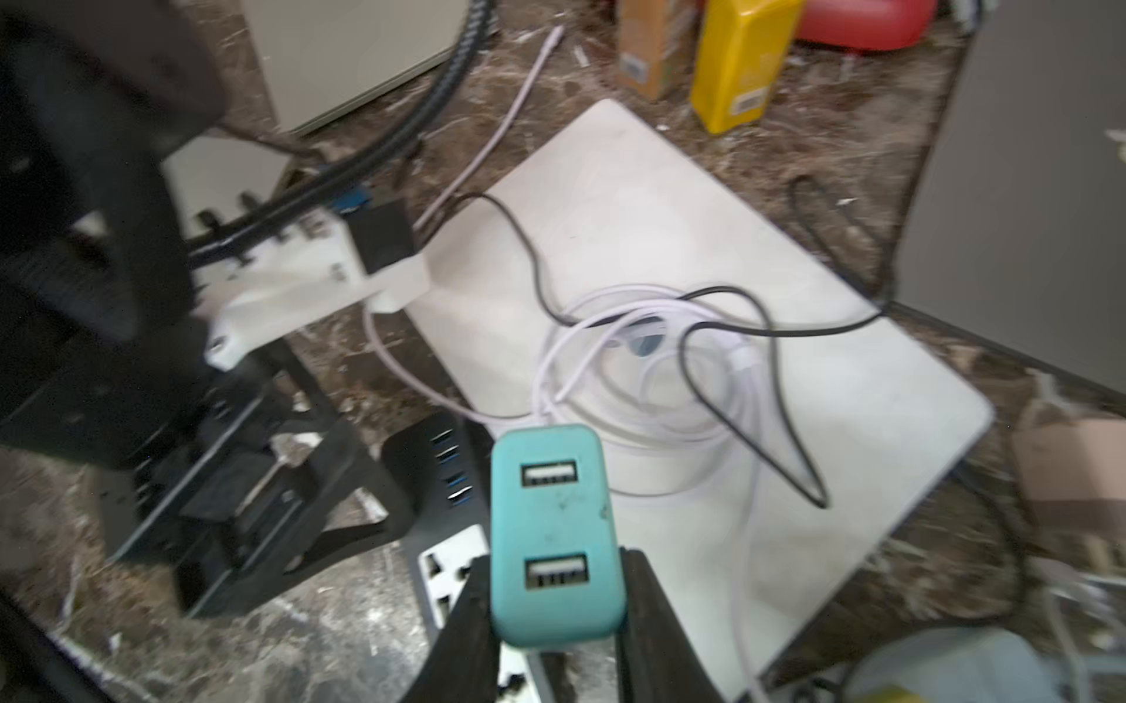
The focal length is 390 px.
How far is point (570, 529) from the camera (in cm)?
7.4
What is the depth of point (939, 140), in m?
0.258
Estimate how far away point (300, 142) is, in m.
0.350
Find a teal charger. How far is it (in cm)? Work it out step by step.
Pixel: (557, 587)
Opposite edges: (491, 542), (614, 529)
Size in the image = sqrt((614 - 491)**2 + (542 - 529)**2) = 124 px
Real size ~ 2.3 cm
Depth = focal length * real size / size in the image = 390 * 2.3 / 124 = 7.2 cm
